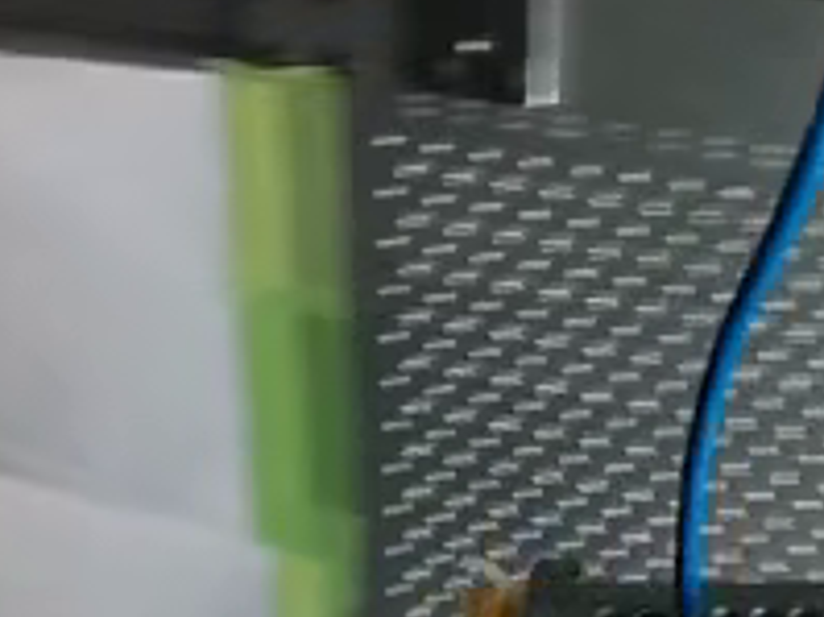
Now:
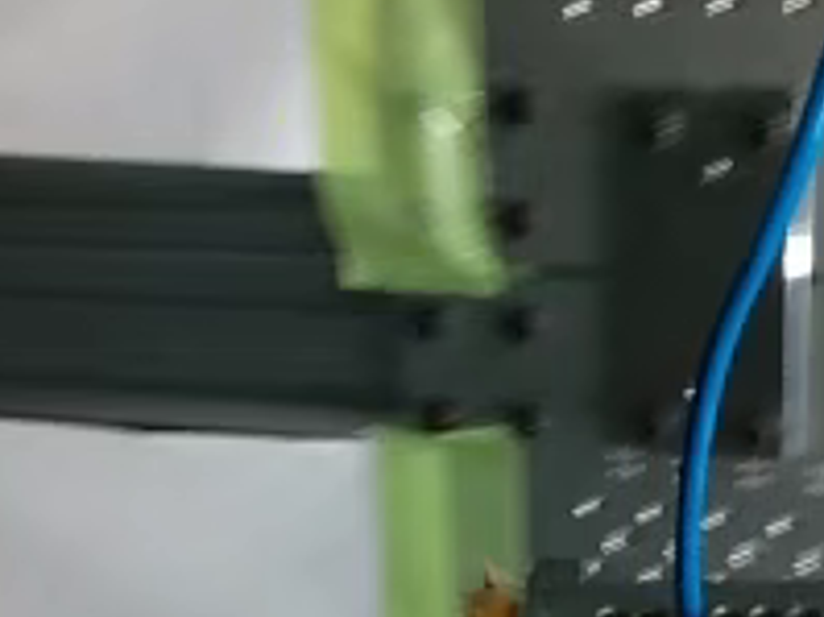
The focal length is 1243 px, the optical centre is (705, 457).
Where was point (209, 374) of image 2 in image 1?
[86, 15]
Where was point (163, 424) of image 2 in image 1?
[45, 56]
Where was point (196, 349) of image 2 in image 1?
out of view
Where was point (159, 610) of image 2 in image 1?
[31, 215]
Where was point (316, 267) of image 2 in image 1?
out of view
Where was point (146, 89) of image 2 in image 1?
out of view
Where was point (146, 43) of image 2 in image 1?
out of view
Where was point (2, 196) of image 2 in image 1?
out of view
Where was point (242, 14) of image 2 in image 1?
out of view
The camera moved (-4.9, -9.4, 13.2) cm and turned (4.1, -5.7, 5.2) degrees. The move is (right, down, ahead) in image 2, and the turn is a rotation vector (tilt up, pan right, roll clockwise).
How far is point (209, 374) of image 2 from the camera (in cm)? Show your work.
In image 1: (86, 15)
Lens distortion: small
Corrected for the turn = (86, 15) rotated by (-4.1, 5.7, -5.2) degrees = (213, 178)
Shift in y = 178 - 374 = -196 px
Pixels from centre = 178 - 457 = -279 px
Depth = (focal length * move down - pixels from centre * move ahead) / shift = (1243 * (-9.4) - (-279) * 13.2) / (-196) = (-11684.2 - (-3682.8)) / (-196) = -8001.4 / (-196) = 40.8 cm
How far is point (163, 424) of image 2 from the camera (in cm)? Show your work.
In image 1: (45, 56)
Lens distortion: small
Corrected for the turn = (45, 56) rotated by (-4.1, 5.7, -5.2) degrees = (179, 220)
Shift in y = 220 - 424 = -204 px
Pixels from centre = 220 - 457 = -237 px
Depth = (focal length * move down - pixels from centre * move ahead) / shift = (1243 * (-9.4) - (-237) * 13.2) / (-204) = (-11684.2 - (-3128.4)) / (-204) = -8555.8 / (-204) = 41.9 cm
